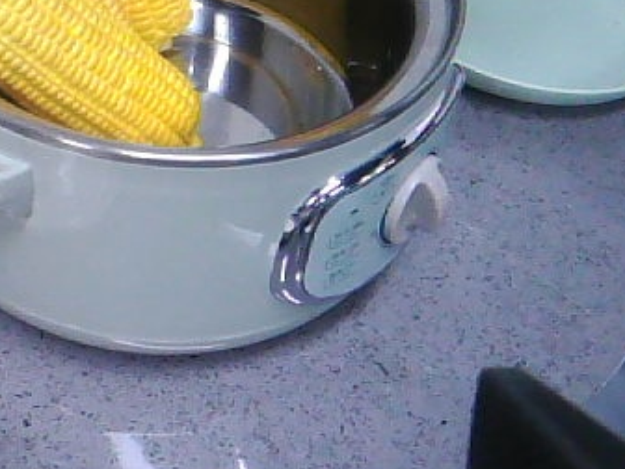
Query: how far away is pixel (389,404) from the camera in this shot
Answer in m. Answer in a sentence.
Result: The depth of pixel (389,404) is 0.413 m.
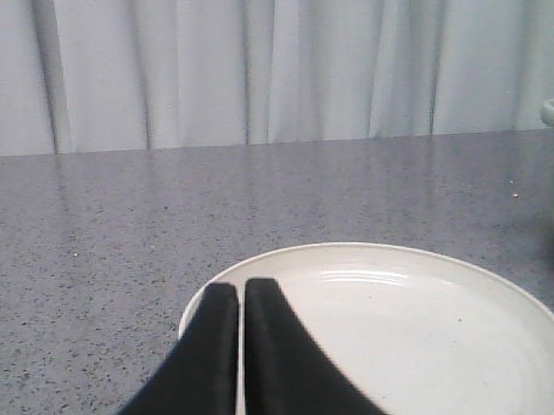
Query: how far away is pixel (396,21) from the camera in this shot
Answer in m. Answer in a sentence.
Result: The depth of pixel (396,21) is 0.734 m.
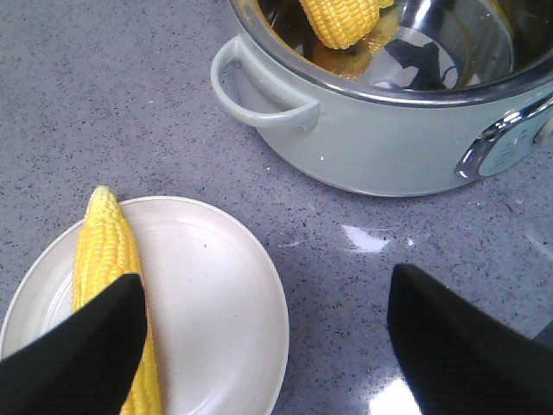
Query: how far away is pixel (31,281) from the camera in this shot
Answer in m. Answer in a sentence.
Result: The depth of pixel (31,281) is 0.315 m.
